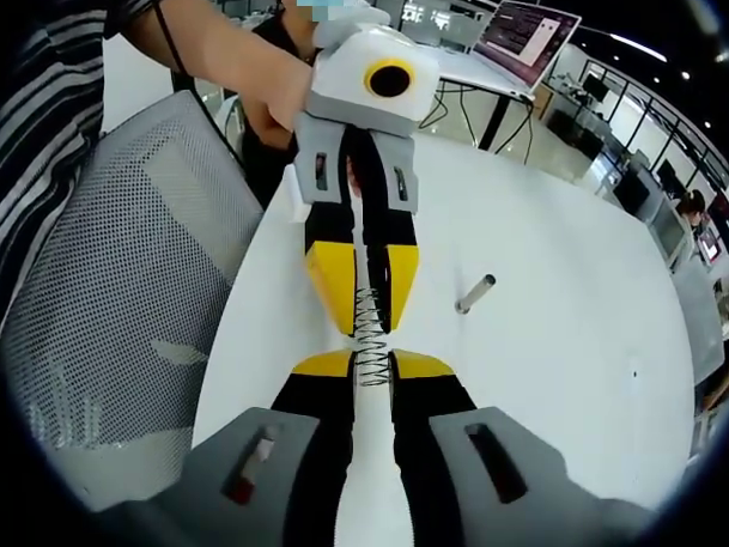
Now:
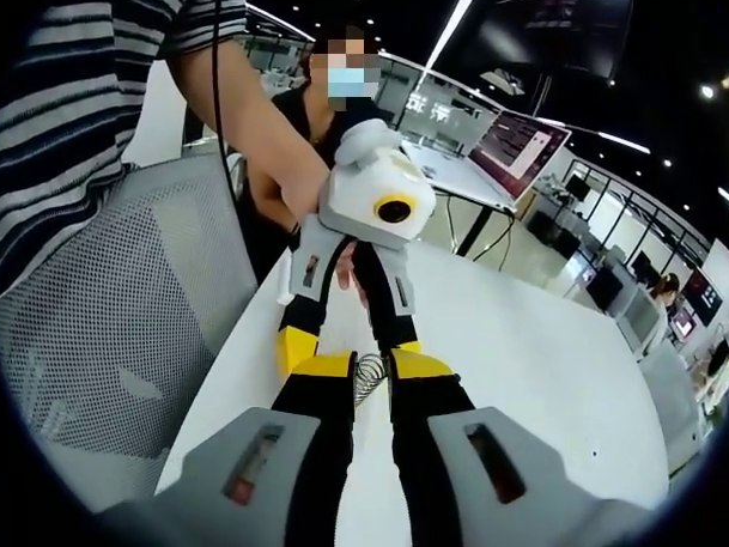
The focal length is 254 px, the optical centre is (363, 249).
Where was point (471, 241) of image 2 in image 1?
[491, 135]
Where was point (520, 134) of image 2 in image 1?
[525, 22]
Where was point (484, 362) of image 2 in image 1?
[517, 260]
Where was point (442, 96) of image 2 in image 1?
[439, 3]
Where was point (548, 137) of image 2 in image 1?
[557, 22]
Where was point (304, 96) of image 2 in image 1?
[283, 20]
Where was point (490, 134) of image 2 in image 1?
[493, 26]
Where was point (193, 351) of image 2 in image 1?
[207, 293]
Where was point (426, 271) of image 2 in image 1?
[446, 166]
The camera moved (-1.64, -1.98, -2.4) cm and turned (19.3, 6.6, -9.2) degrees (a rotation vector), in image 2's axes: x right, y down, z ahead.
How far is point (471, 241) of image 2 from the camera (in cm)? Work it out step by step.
Same point in image 1: (491, 135)
Lens distortion: too large to triangulate
Estimated depth ≈ 87.6 cm
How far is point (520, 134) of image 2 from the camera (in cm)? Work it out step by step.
Same point in image 1: (525, 22)
Lens distortion: too large to triangulate
Estimated depth ≈ 57.2 cm
